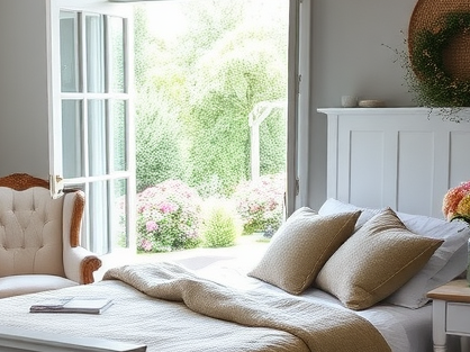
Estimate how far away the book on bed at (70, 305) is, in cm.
365.8
